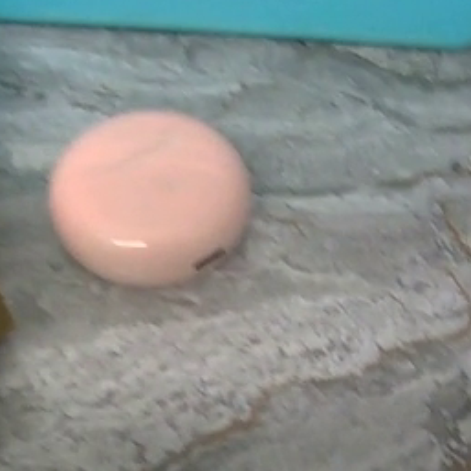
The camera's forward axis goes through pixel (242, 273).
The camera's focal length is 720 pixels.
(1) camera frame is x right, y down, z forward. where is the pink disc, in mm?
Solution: [-21, -18, 166]
